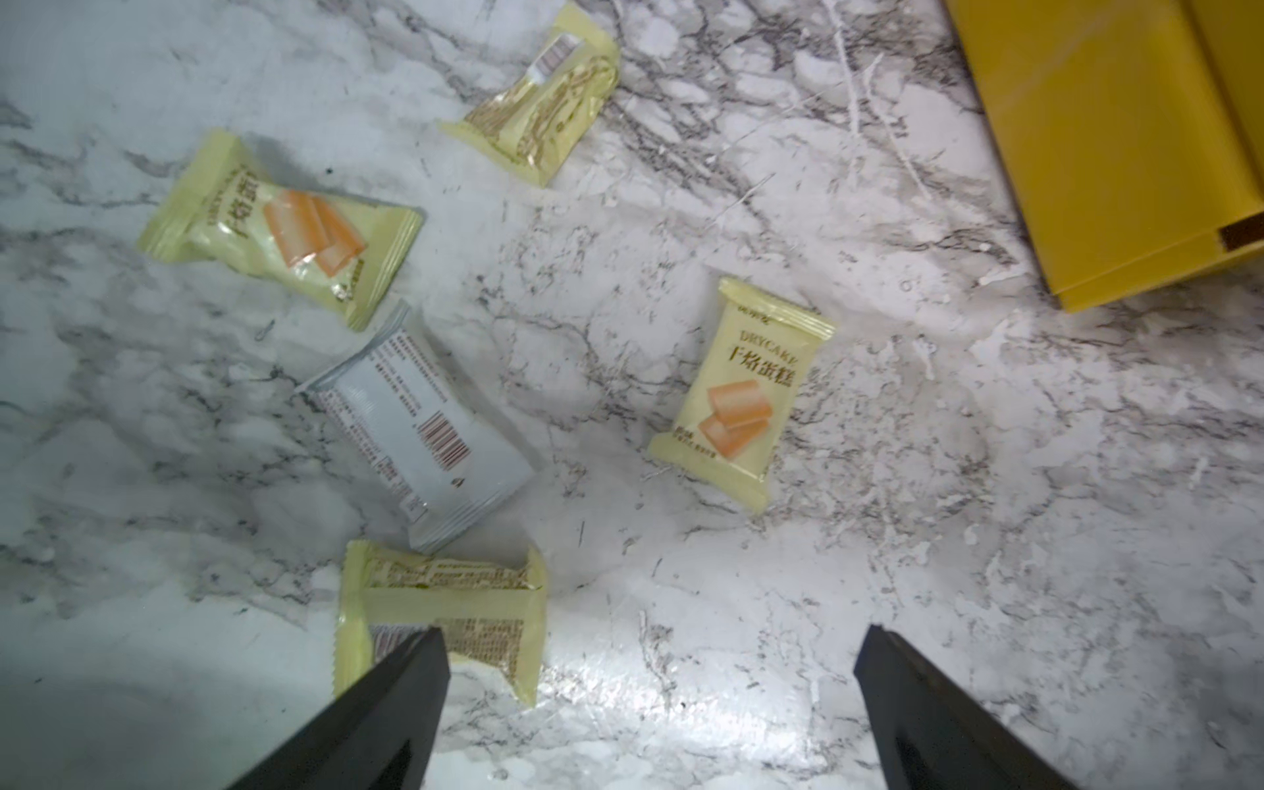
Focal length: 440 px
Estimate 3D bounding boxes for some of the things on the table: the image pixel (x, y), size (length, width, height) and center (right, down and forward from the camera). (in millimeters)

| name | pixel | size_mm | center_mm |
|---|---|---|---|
| yellow snack packet | [344, 254] | [80, 53, 31] | [-138, -61, 183] |
| yellow snack packet | [531, 127] | [81, 47, 27] | [-36, -124, 200] |
| yellow snack packet | [726, 431] | [81, 51, 16] | [47, -1, 190] |

